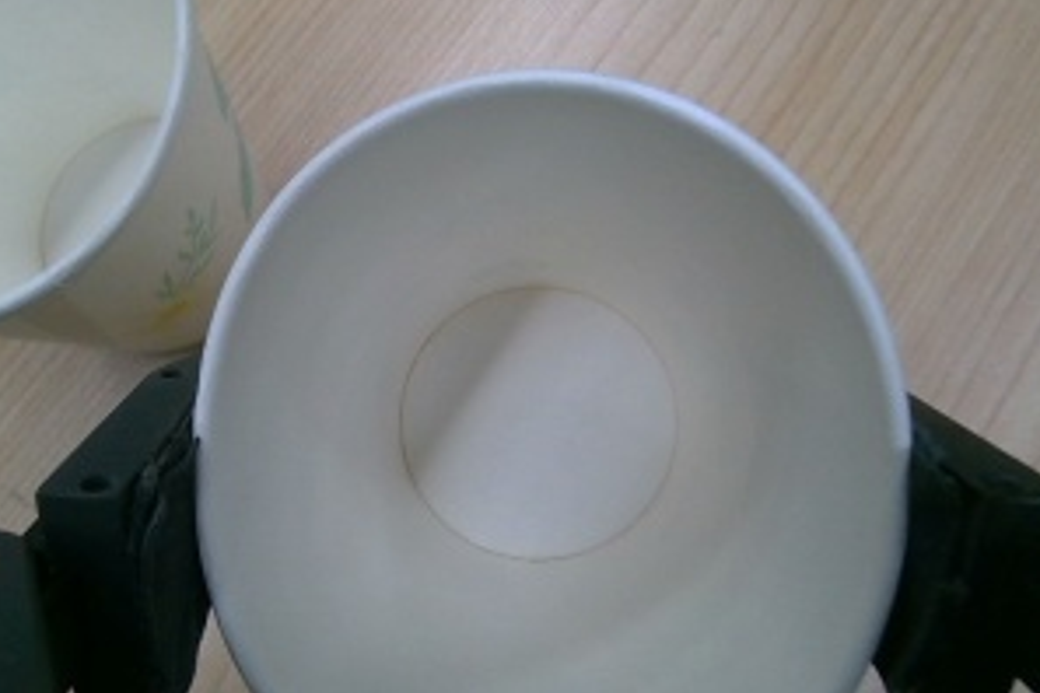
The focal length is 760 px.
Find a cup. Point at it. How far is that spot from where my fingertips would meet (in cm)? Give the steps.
Where the fingertips would meet: at (491, 439), depth ≈ 11.4 cm
Cup: at (555, 400), depth ≈ 13.6 cm
Forward = object depth − fingertip depth = 13.6 − 11.4 = 2.2 cm
Right of the fingertips ≈ 1.3 cm
Down from the fingertips ≈ -0.5 cm
Straight-line distance = √(forward² + right² + down²) = √(2.2² + 1.3² + (-0.5)²) = 2.6 cm
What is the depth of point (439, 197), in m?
0.09
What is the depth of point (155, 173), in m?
0.09
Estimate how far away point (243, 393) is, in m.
0.08
